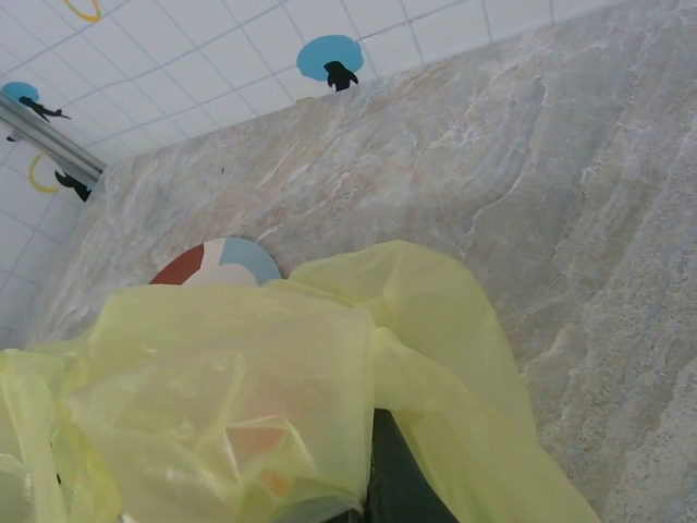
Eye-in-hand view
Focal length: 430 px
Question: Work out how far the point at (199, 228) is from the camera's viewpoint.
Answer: 53.2 centimetres

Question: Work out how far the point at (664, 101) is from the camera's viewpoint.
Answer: 30.8 centimetres

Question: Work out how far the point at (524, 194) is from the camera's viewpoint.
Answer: 32.9 centimetres

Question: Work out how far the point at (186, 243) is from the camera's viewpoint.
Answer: 53.0 centimetres

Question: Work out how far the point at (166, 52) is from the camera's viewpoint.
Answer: 55.7 centimetres

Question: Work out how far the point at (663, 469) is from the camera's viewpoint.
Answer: 21.3 centimetres

